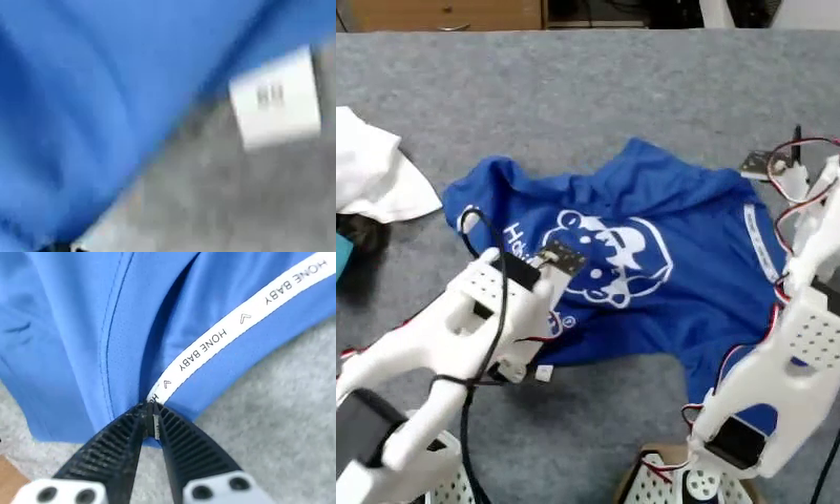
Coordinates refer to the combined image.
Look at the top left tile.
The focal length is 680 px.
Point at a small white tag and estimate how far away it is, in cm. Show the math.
Pixel: (275, 95)
Edges: (232, 108), (316, 90)
Span in the image = sqrt((316 - 232)**2 + (108 - 90)**2) = 86 px
True span ~ 1.7 cm
Depth = focal length * true span / span in the image = 680 * 1.7 / 86 = 13.4 cm
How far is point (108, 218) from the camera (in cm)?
15.7
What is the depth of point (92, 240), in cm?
16.2
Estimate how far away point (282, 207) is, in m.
0.157
